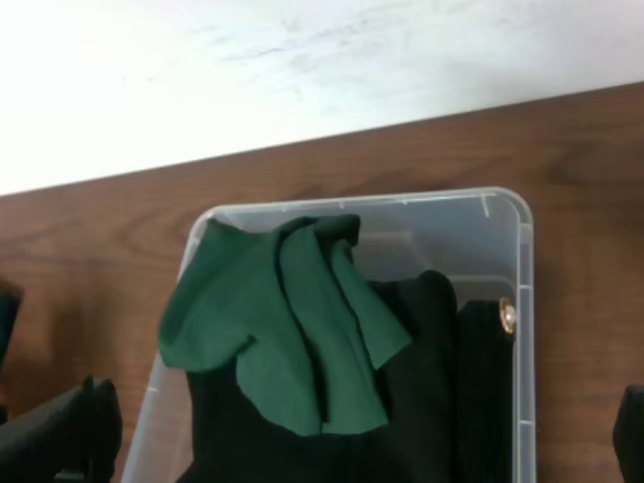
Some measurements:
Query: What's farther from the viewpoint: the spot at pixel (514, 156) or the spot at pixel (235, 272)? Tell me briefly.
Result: I'd go with the spot at pixel (514, 156).
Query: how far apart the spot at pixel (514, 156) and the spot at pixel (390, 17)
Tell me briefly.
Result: The distance is about 7.1 inches.
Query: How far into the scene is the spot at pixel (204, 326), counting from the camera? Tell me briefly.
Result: Depth: 14.3 inches.
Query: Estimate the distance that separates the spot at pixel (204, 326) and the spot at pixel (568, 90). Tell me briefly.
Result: About 16.3 inches apart.
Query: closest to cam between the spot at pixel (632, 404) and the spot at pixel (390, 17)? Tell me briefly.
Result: The spot at pixel (632, 404) is closer to the camera.
